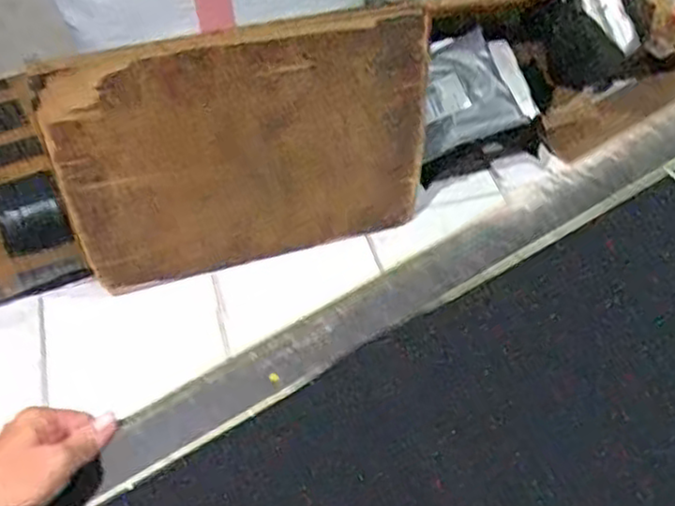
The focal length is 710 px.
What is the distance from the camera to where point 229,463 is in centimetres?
51.9

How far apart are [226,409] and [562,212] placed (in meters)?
0.319

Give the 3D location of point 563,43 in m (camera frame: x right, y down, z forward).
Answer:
(0.584, -0.540, 1.857)

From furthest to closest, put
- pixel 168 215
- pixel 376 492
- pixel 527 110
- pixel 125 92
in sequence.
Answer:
pixel 527 110, pixel 168 215, pixel 125 92, pixel 376 492

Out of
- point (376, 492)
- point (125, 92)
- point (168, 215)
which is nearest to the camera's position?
point (376, 492)

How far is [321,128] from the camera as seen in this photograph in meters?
1.586

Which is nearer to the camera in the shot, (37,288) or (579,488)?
(579,488)

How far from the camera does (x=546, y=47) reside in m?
1.876

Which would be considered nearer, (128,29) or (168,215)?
(128,29)

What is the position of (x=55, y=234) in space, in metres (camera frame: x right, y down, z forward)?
(-0.643, -0.042, 1.627)

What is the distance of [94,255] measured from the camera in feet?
5.535

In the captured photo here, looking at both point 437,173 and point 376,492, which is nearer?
point 376,492

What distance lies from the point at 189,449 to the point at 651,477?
0.330 m

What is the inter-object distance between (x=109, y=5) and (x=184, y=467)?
1.090 m

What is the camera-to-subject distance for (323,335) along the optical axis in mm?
562

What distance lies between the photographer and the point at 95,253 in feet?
5.528

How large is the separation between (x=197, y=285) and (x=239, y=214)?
0.807 ft

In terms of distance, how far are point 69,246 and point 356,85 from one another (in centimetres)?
75.5

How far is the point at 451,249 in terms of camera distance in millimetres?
588

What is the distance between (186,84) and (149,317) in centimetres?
68.8

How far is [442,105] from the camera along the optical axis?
1.847 m

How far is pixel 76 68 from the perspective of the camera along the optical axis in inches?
51.56

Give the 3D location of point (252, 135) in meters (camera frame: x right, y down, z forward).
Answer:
(-0.183, -0.254, 1.547)
